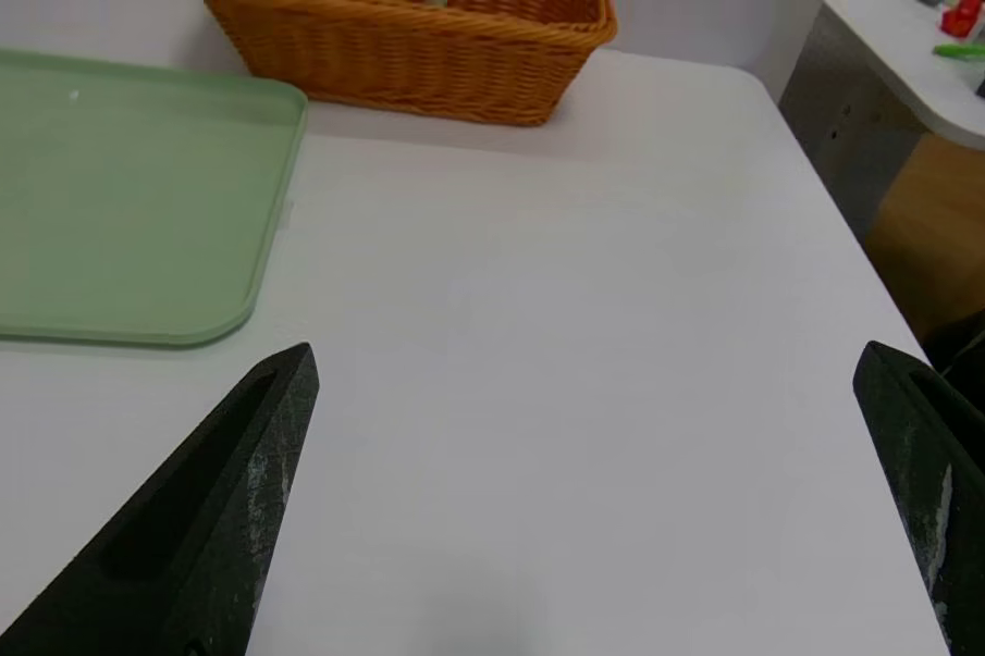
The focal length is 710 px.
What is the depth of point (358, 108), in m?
0.533
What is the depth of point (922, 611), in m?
0.322
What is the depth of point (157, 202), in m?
0.422
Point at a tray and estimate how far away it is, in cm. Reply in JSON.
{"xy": [54, 186], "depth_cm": 41.8}
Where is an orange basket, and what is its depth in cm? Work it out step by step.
Pixel: (476, 61)
Edge pixels: (246, 62), (583, 62)
Apparent span = 583 − 246 = 337 px
Actual span ≈ 24.0 cm
Distance from the camera = focal length × actual span / apparent span = 710 × 24.0 / 337 = 50.6 cm
